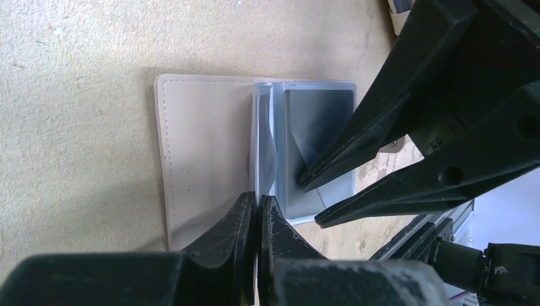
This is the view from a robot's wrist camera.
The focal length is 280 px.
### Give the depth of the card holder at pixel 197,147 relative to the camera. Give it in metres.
About 0.151 metres

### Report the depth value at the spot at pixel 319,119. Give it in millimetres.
About 185 millimetres

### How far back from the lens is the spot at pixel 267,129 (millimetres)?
About 167 millimetres

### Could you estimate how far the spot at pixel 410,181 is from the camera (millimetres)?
About 125 millimetres

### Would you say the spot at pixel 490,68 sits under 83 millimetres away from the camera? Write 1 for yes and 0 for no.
0

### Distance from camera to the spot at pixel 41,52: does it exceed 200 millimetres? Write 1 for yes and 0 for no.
0

